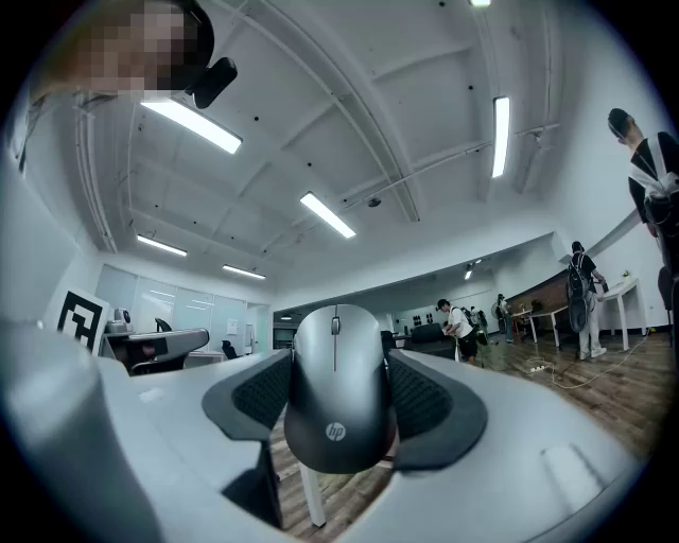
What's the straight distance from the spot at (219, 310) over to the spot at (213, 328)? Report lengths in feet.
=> 1.9 ft
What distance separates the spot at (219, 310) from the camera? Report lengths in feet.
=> 14.1 ft
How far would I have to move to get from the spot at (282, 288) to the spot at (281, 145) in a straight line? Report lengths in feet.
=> 15.8 ft
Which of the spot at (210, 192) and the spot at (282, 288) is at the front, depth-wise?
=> the spot at (210, 192)
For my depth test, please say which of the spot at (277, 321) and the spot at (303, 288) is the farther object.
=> the spot at (277, 321)
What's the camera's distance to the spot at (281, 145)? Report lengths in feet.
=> 6.6 ft
